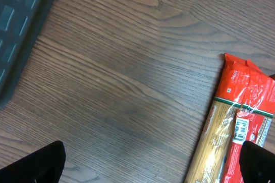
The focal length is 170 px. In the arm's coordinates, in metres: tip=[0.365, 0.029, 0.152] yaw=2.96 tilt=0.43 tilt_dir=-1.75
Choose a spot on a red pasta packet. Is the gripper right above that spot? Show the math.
Red pasta packet: pixel (241, 117)
Where the gripper would land: (149, 111)
Offset right in the image: about 0.119 m
Offset up in the image: about -0.001 m
Image right, in the arm's axes = (cos(yaw), sin(yaw)) = (cos(2.96), sin(2.96)) = (-0.984, 0.181)
Image up, in the arm's axes = (-sin(yaw), cos(yaw)) = (-0.181, -0.984)
Move = offset right * image right + offset up * image up = 0.119 * (-0.984, 0.181) + (-0.001) * (-0.181, -0.984) = (-0.117, 0.023) m
New position = tip + move = (0.365, 0.029) + (-0.117, 0.023) = (0.248, 0.052) m
Length of the move = sqrt((-0.117)^2 + 0.023^2) = 0.119 m
Lined up (within 0.02 m)? 0.119 >= 0.02, so no
